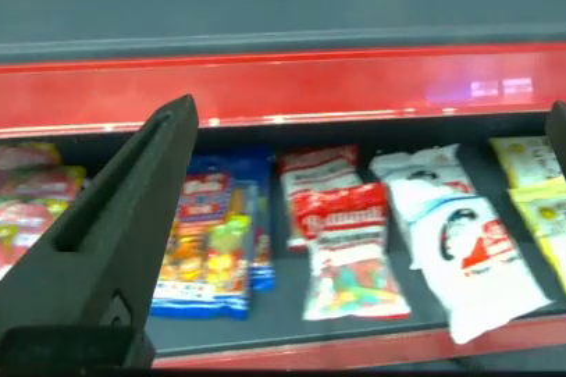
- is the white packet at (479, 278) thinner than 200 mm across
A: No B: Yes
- B
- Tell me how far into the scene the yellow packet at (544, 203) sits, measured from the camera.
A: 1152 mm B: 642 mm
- B
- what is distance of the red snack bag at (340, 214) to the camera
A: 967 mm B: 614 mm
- B
